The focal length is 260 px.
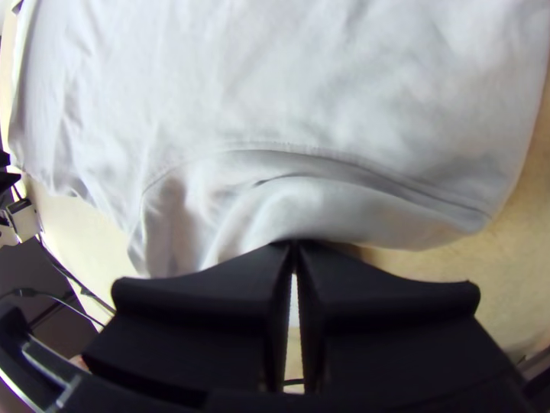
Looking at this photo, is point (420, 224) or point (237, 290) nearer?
point (237, 290)

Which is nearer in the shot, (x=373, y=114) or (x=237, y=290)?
(x=237, y=290)

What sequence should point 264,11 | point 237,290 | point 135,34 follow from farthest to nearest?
point 135,34 > point 264,11 > point 237,290

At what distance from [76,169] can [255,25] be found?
0.691 feet

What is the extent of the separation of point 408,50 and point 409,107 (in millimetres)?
23

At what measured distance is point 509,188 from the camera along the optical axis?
0.078 m

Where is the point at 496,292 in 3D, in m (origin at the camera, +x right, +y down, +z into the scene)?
(0.122, 0.054, 0.103)

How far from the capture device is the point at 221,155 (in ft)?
0.396

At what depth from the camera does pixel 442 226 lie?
0.094 metres

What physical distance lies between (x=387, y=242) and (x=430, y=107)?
5.8cm

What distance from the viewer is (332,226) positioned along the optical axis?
101mm

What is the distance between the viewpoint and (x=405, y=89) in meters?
0.082

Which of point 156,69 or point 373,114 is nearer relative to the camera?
point 373,114

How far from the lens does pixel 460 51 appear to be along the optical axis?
0.068m

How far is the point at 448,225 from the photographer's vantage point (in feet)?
0.303

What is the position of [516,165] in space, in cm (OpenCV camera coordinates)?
(9.9, -1.3, 7.3)

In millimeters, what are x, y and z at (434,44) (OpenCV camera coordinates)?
(60, -60, 72)

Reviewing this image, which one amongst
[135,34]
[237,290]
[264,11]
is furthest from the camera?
[135,34]

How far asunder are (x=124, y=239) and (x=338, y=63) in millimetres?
207

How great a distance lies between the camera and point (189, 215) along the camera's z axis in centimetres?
14.5

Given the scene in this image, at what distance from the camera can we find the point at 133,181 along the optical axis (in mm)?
156

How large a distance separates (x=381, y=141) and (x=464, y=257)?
0.244 feet

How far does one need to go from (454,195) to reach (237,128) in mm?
100
